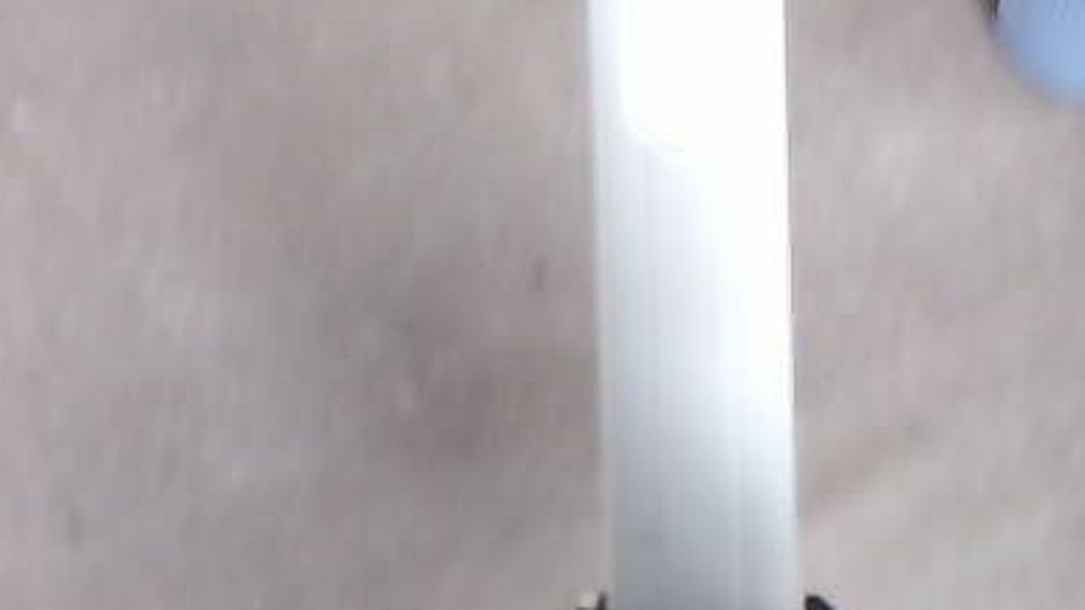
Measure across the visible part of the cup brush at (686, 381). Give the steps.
True size ≈ 1.8 cm
Endpoints: (600, 384), (792, 378)
Size in pixels = √((792 - 600)² + (384 - 378)²) = 192 px
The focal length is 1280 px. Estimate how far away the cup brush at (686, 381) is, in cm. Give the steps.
Distance = focal length · true size / size in pixels = 1280 · 1.8 / 192 = 12.0 cm
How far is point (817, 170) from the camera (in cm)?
40.9
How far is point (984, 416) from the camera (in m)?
0.381
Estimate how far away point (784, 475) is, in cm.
11.8
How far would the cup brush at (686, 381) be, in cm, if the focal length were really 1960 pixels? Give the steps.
Distance = focal length · true size / size in pixels = 1960 · 1.8 / 192 = 18.4 cm
